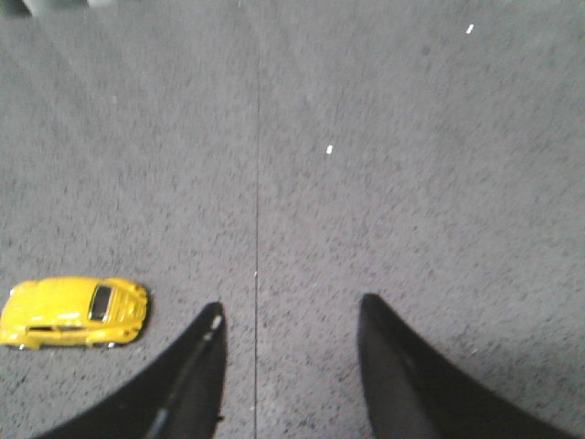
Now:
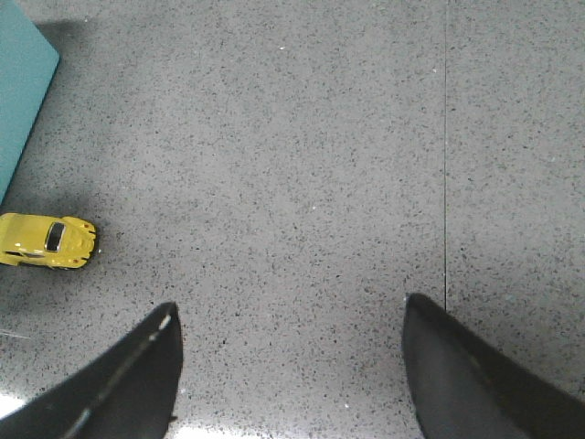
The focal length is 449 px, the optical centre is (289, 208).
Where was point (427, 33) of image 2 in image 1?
[244, 75]
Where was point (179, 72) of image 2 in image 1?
[11, 125]
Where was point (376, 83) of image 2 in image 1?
[198, 117]
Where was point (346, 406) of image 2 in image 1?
hidden
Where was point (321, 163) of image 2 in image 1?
[143, 189]
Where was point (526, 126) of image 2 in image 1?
[326, 139]
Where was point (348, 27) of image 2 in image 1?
[176, 76]
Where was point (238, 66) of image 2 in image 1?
[70, 115]
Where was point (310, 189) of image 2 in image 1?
[130, 214]
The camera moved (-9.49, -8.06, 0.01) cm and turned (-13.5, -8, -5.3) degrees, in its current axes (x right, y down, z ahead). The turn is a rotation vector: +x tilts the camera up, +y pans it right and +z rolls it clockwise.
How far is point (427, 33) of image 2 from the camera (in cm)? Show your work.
In image 1: (244, 75)
Lens distortion: small
With the camera's turn undone = (244, 75) rotated by (13.5, 8, 5.3) degrees = (325, -52)
Shift in x = 325 - 427 = -102 px
Pixels from centre = 325 - 289 = 36 px
Depth = (focal length * move right - pixels from centre * move ahead) / shift = (449 * (-9.49) - 36 * 0.01) / (-102) = (-4261.01 - 0.36) / (-102) = -4261.37 / (-102) = 41.8 cm
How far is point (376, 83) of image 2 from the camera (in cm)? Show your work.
In image 1: (198, 117)
Lens distortion: small
With the camera's turn undone = (198, 117) rotated by (13.5, 8, 5.3) degrees = (272, -4)
Shift in x = 272 - 376 = -104 px
Pixels from centre = 272 - 289 = -17 px
Depth = (focal length * move right - pixels from centre * move ahead) / shift = (449 * (-9.49) - (-17) * 0.01) / (-104) = (-4261.01 - (-0.17)) / (-104) = -4260.84 / (-104) = 41.0 cm
